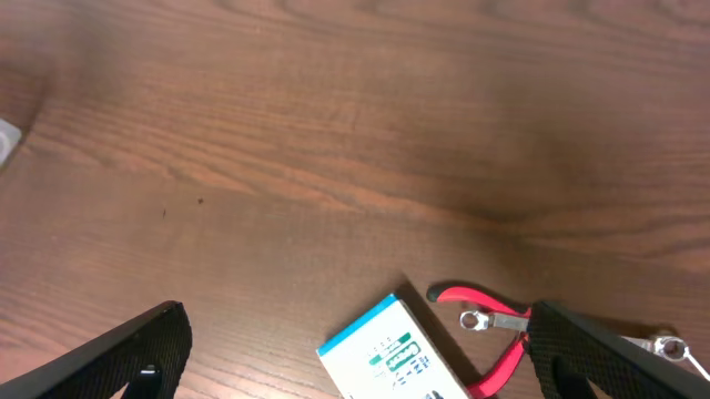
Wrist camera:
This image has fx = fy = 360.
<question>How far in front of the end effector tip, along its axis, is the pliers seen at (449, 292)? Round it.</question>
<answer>16 cm</answer>
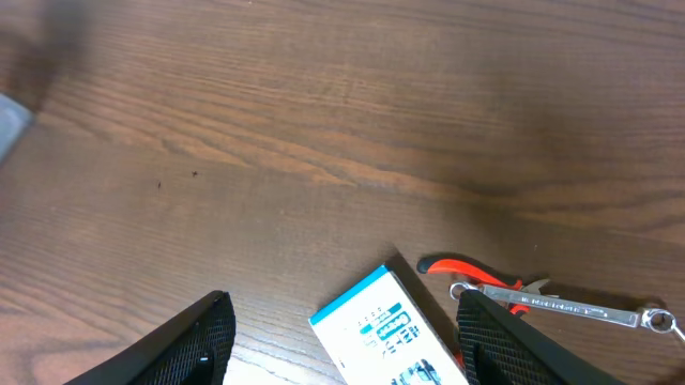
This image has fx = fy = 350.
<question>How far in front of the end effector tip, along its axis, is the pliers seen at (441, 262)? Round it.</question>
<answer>17 cm</answer>
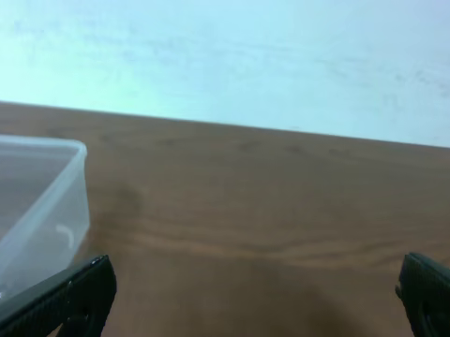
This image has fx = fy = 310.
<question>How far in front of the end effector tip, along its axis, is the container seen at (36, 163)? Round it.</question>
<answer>20 cm</answer>
